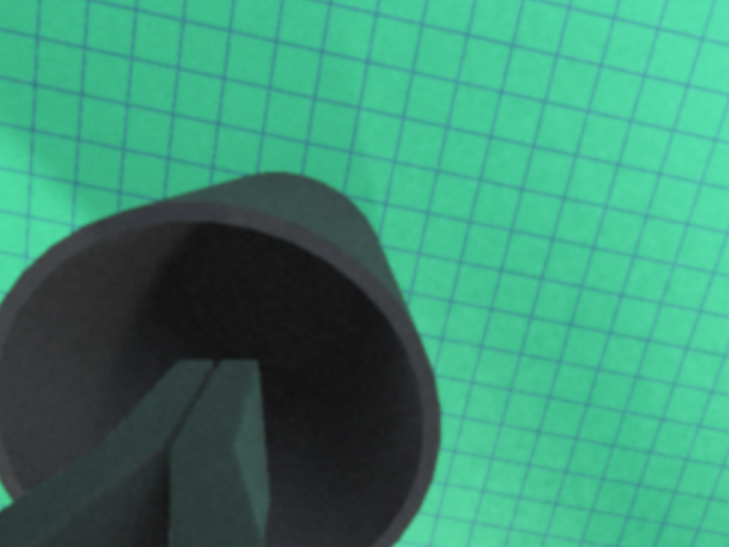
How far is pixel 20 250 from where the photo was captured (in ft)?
0.749

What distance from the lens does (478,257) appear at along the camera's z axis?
222 millimetres

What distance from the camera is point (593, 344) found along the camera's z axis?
0.228m

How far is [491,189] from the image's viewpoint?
217mm

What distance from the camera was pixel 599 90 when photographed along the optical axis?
8.19 inches

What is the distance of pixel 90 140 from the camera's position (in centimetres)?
21.9

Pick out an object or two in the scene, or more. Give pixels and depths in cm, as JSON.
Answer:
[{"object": "cup", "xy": [231, 307], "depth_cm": 22.6}]
